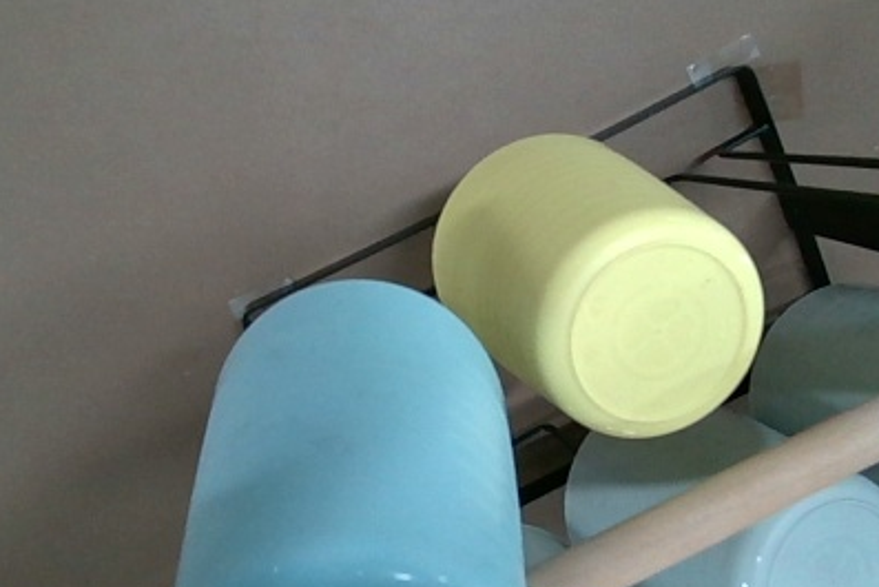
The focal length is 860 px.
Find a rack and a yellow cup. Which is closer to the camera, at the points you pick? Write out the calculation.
Rack: at (778, 158), depth ≈ 35.6 cm
Yellow cup: at (603, 286), depth ≈ 19.7 cm
Depths: 19.7 < 35.6
Closer to the camera: yellow cup
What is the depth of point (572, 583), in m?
0.197
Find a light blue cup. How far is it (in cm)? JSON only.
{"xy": [348, 565], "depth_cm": 12.2}
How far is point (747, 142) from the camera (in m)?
0.364
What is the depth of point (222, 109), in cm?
33.4
